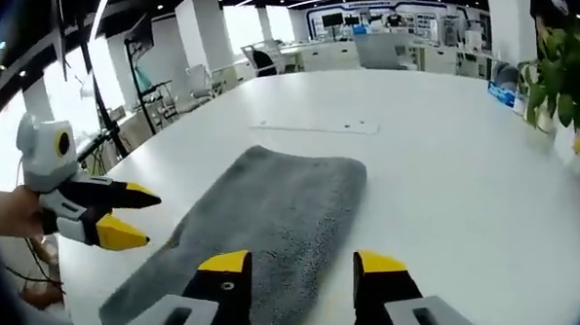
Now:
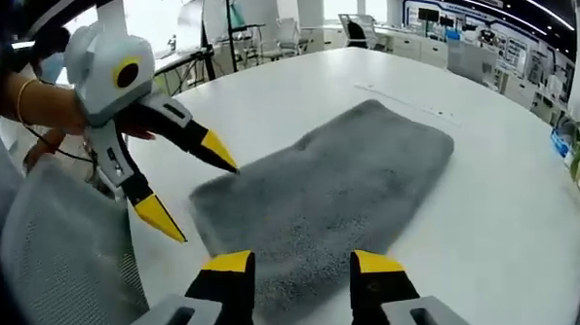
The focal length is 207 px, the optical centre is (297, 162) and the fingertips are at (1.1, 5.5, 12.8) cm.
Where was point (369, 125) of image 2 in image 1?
[252, 181]
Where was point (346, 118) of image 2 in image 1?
[225, 180]
